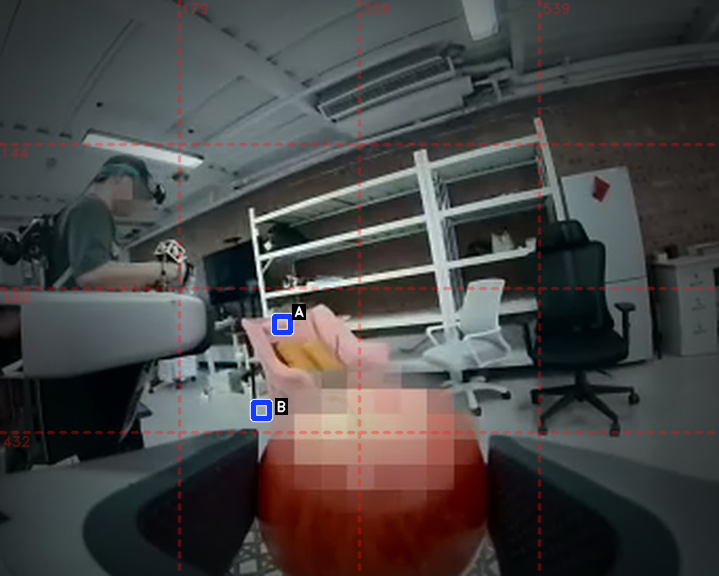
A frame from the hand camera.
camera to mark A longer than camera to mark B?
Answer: nope
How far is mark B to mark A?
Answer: 98 cm
